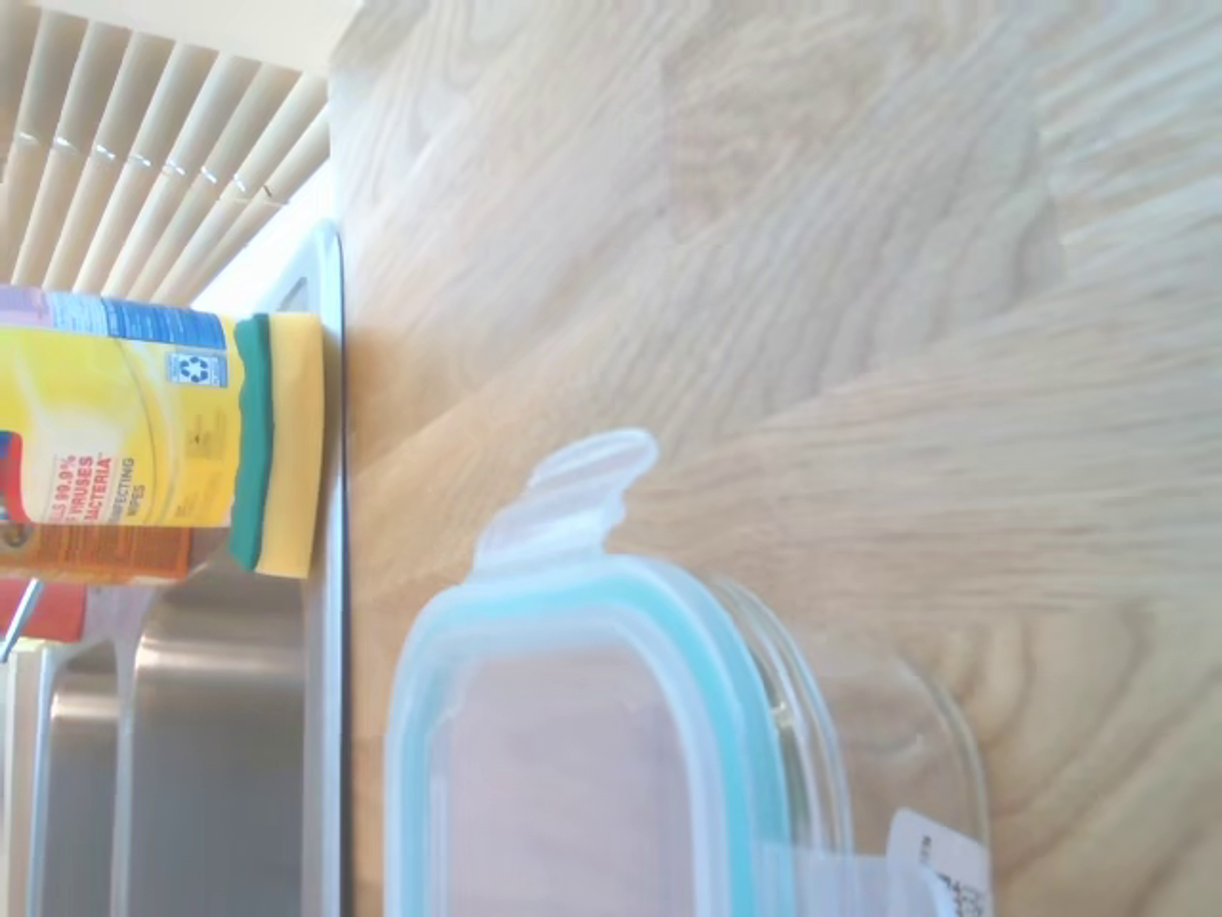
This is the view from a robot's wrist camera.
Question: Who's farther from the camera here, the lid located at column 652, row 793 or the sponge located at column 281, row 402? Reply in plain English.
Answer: For the lid located at column 652, row 793 versus the sponge located at column 281, row 402, the deeper object is the sponge.

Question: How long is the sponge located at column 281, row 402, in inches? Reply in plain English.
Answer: Measured along its longest side, the sponge located at column 281, row 402 is about 4.1in.

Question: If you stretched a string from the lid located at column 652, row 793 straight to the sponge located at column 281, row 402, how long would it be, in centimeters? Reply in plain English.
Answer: Measured in 3D, the distance from the lid located at column 652, row 793 to the sponge located at column 281, row 402 is 25.0cm.

